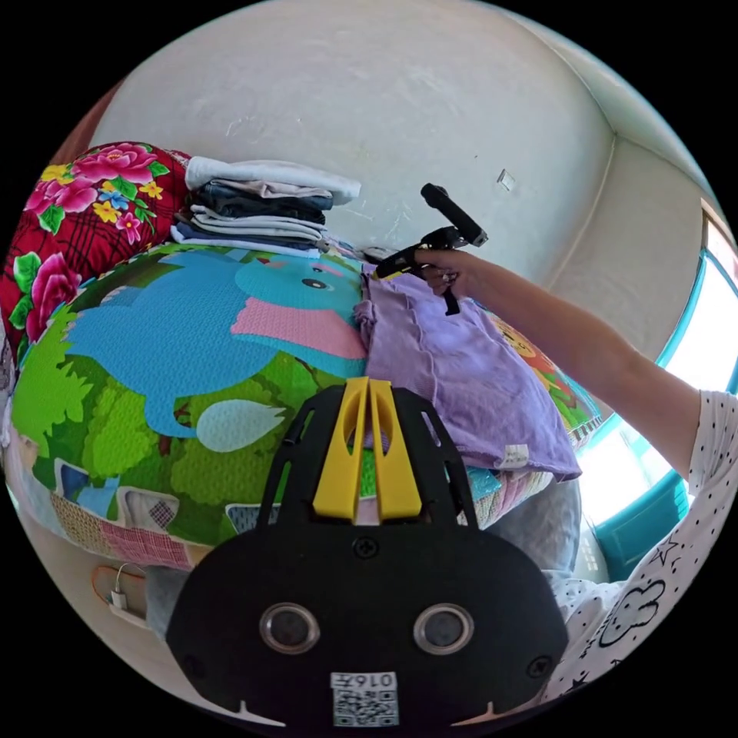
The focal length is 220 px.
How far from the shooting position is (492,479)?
0.217 m

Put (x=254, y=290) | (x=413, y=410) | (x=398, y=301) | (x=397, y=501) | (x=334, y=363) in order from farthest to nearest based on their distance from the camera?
(x=398, y=301), (x=254, y=290), (x=334, y=363), (x=413, y=410), (x=397, y=501)

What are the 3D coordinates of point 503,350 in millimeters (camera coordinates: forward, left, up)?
(436, -296, 59)

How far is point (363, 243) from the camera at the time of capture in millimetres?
996

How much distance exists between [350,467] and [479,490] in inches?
7.93

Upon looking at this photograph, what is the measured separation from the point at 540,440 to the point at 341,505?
0.337 metres

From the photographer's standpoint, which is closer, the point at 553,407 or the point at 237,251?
the point at 553,407

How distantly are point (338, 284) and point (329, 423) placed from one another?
1.489ft

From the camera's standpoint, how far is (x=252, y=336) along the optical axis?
0.238 meters

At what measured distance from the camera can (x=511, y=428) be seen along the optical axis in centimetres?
25.3

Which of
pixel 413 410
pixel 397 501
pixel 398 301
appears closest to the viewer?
pixel 397 501

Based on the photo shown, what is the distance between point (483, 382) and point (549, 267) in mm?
2022

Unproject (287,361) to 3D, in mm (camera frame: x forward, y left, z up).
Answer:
(232, 95, 17)

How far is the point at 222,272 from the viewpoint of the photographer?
0.331m

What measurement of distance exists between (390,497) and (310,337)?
0.831ft

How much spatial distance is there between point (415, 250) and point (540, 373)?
544 millimetres

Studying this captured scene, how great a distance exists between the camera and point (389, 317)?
35.5 cm

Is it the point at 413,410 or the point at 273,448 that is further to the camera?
the point at 273,448

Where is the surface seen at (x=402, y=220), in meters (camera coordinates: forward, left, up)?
(0.945, -0.156, 0.812)

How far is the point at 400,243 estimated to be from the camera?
104.0 centimetres

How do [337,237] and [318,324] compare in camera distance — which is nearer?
[318,324]

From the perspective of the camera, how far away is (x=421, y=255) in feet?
1.101

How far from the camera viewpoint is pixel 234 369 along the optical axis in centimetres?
19.4
